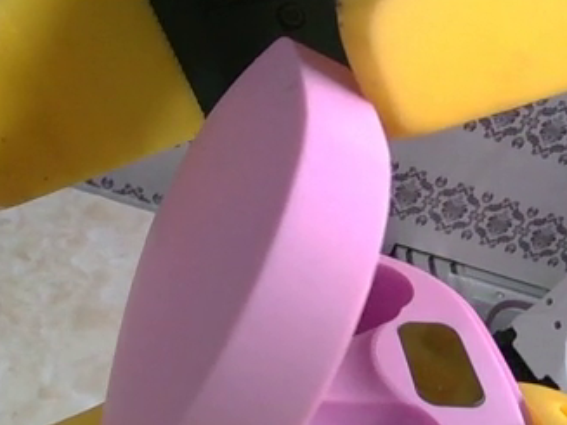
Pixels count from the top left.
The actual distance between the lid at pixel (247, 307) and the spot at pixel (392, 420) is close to 26 mm.
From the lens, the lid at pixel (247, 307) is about 56 mm away.
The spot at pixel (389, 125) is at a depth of 71 mm.
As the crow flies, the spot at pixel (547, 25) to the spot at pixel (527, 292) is 805 mm.
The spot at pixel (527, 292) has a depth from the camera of 821 mm.
